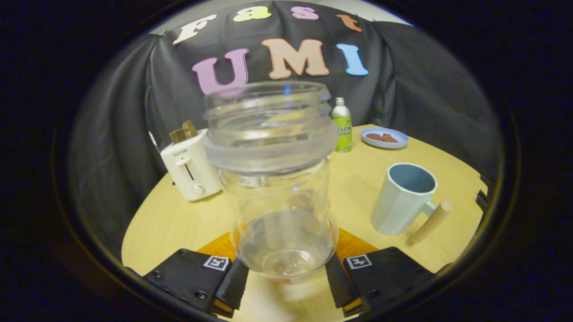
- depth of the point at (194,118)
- The point at (194,118) lies at roughly 562 millimeters from the camera.
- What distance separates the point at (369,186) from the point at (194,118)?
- As the crow flies, the point at (369,186) to the point at (194,118) is 761 millimeters.
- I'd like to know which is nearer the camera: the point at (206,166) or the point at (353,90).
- For the point at (206,166) versus the point at (353,90), closer to the camera is the point at (206,166).
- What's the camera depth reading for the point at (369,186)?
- Looking through the camera, the point at (369,186) is about 285 millimeters away.
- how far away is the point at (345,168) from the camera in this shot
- The point at (345,168) sits 364 millimeters from the camera.
